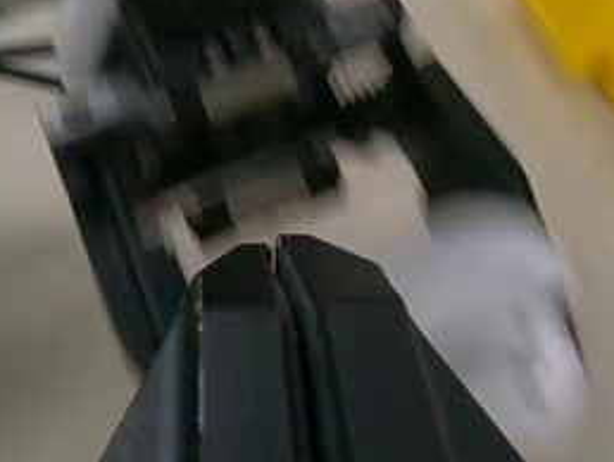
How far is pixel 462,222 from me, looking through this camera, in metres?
0.167 metres

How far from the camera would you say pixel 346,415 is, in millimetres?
66 millimetres

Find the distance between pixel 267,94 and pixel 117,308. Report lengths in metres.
0.052 metres

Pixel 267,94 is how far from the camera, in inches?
7.3 inches

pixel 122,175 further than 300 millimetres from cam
no

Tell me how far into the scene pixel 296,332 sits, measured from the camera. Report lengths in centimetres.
7.5 centimetres

